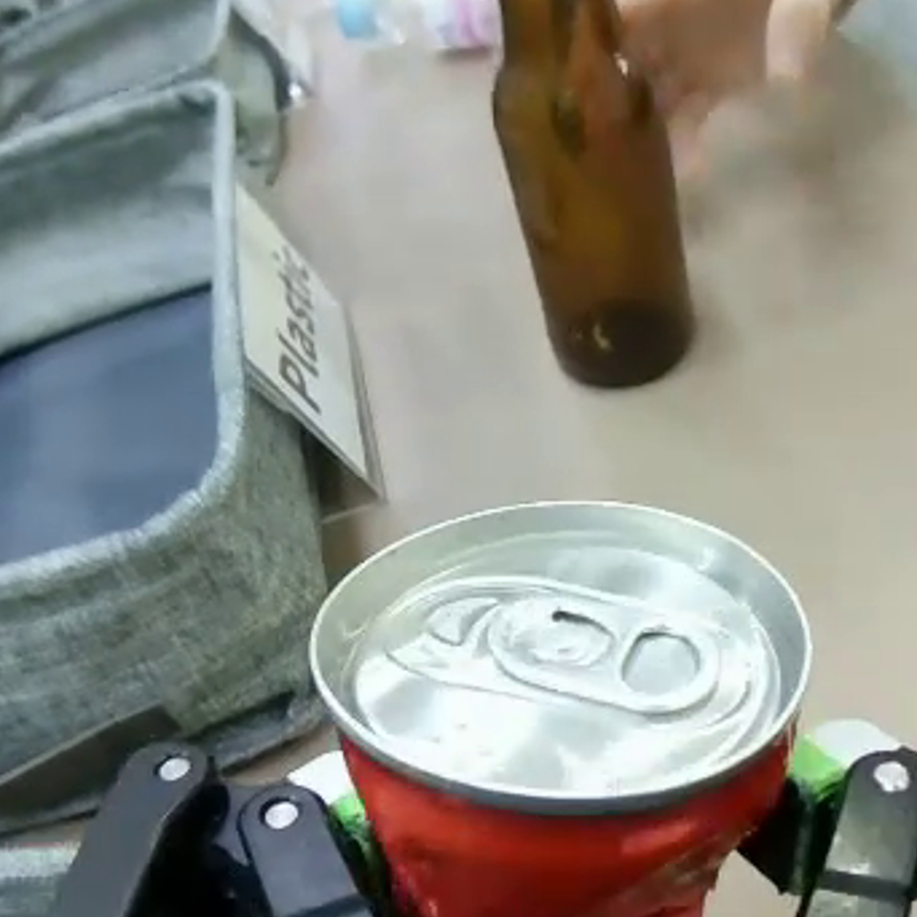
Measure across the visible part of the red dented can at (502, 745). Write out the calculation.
Actual size: about 4.8 cm
Endpoints: (344, 745), (789, 745)
Apparent size = 789 - 344 = 445 px
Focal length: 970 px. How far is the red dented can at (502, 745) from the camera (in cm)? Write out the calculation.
Distance from the camera = focal length * actual size / apparent size = 970 * 4.8 / 445 = 10.5 cm
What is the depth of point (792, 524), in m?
0.298
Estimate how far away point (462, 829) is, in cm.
9.2
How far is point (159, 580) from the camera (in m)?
0.211
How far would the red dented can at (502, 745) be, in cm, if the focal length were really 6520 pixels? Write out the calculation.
Distance from the camera = focal length * actual size / apparent size = 6520 * 4.8 / 445 = 70.3 cm
